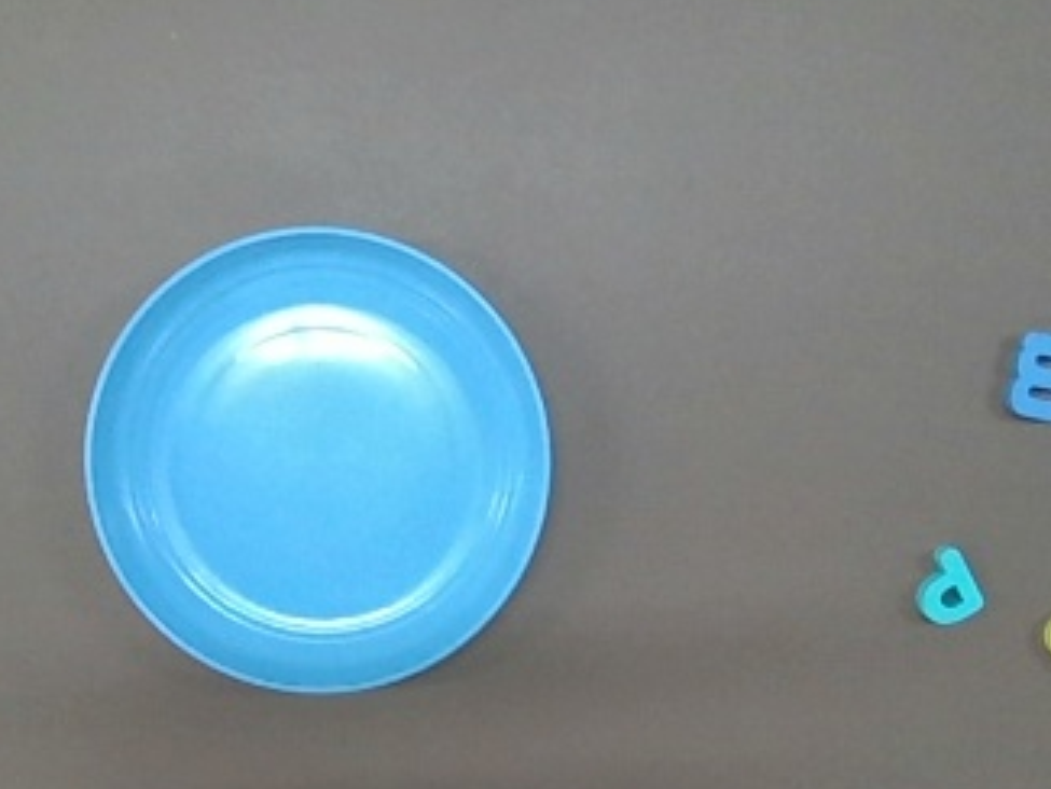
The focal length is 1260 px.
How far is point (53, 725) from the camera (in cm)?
56.5
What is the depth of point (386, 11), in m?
0.53
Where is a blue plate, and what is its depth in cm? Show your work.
Position in the image: (318, 438)
Endpoints: (85, 460), (548, 460)
Size in pixels = 548 − 85 = 463 px
True size ≈ 19.6 cm
Distance from the camera = focal length × true size / size in pixels = 1260 × 19.6 / 463 = 53.3 cm
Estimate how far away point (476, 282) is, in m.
0.54
